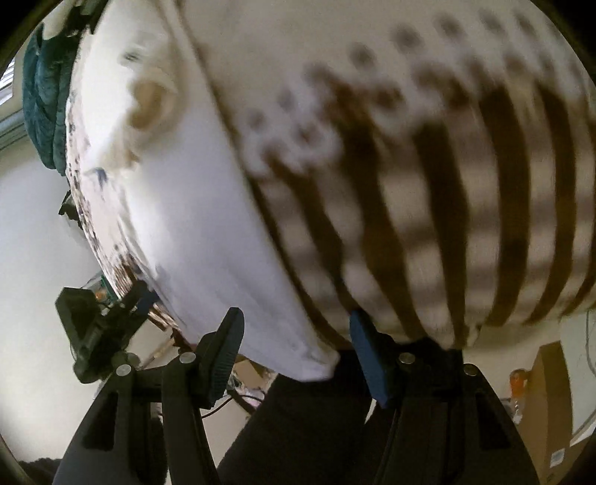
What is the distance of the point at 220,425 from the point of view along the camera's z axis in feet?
6.390

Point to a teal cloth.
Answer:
[44,104]

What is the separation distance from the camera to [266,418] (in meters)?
0.235

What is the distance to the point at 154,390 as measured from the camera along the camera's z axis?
0.211 ft

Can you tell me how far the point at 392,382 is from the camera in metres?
0.070

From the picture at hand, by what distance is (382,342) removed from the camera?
93mm

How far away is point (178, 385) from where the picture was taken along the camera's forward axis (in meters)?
0.063

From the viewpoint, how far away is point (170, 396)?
0.057 m

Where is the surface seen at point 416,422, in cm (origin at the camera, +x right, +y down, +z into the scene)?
(3.6, 5.4, 4.8)

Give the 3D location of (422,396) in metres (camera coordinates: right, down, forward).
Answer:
(0.043, 0.051, 0.058)

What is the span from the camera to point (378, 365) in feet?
0.267
